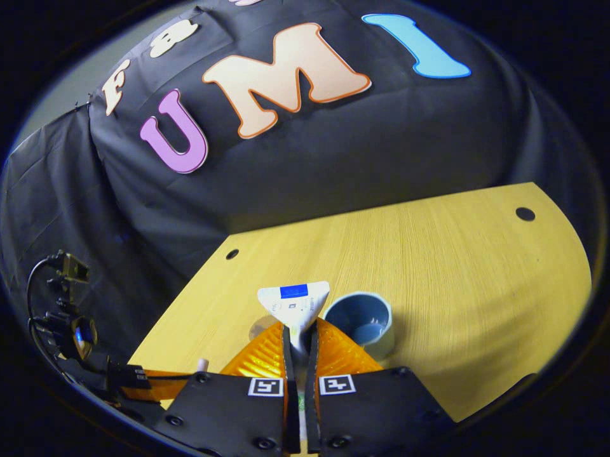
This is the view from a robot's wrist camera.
the spot at pixel (232, 152) camera distance - 21 inches
larger camera distance the tube at (295, 304) or the cup at (363, 320) - the cup
range to the spot at pixel (194, 184) - 25 inches
the spot at pixel (419, 342) z-depth - 8 inches
